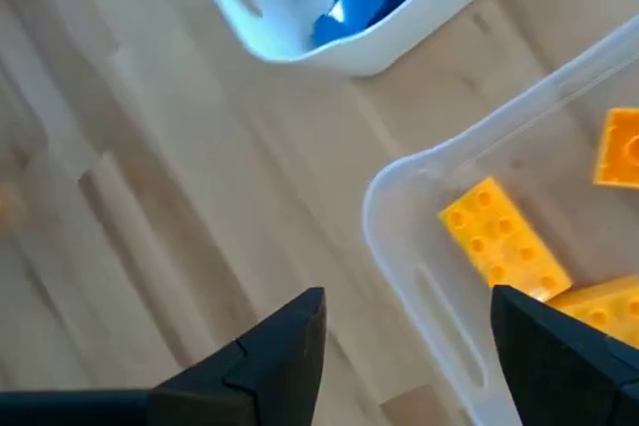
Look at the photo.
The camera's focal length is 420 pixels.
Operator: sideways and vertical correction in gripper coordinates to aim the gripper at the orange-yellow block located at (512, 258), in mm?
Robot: Right 56 mm, down 25 mm.
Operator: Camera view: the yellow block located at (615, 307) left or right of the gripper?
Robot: Right.
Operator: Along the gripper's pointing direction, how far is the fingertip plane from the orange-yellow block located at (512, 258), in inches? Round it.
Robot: 3 in.
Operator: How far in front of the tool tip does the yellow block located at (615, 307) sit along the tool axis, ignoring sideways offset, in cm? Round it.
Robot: 7 cm.
